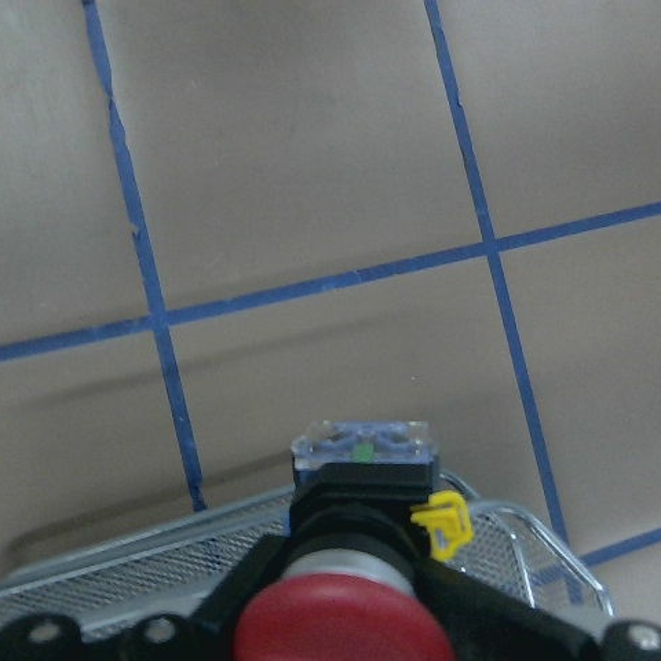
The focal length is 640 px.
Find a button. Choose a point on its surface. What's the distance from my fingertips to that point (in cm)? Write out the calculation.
Where the fingertips would meet: pixel (341, 565), depth ≈ 16.0 cm
Button: pixel (340, 616), depth ≈ 11.2 cm
Ahead = object depth − fingertip depth = 11.2 − 16.0 = -4.8 cm
Right of the fingertips ≈ -0.3 cm
Down from the fingertips ≈ -0.9 cm
Distance = √(ahead² + right² + down²) = √((-4.8)² + (-0.3)² + (-0.9)²) = 4.9 cm
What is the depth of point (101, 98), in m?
0.390
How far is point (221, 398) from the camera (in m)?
0.394
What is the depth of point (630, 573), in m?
0.451
